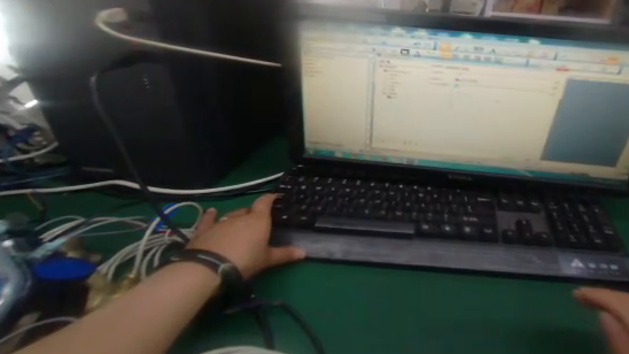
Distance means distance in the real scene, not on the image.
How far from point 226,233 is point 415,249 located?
0.20 metres

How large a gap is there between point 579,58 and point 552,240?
278 millimetres

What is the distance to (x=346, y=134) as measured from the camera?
0.47 meters

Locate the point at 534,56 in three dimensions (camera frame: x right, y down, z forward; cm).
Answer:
(21.5, -15.3, 30.6)

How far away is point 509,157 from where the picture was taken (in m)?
0.42

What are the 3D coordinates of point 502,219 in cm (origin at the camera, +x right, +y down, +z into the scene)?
(22.4, 7.5, 44.4)

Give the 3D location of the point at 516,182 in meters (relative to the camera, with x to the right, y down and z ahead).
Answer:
(0.266, 0.022, 0.473)

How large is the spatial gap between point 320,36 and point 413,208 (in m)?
0.29

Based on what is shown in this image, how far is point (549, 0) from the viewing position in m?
3.01

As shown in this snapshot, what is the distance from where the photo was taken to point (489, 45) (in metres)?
0.32

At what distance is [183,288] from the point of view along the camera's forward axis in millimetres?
344

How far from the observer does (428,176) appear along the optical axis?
0.52 metres

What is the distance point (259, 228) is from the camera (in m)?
0.43

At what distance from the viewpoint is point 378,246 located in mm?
458

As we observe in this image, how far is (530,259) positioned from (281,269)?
0.877ft

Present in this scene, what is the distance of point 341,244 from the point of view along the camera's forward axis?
1.541 ft

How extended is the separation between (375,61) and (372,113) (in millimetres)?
88

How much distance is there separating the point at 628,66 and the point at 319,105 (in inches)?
13.84
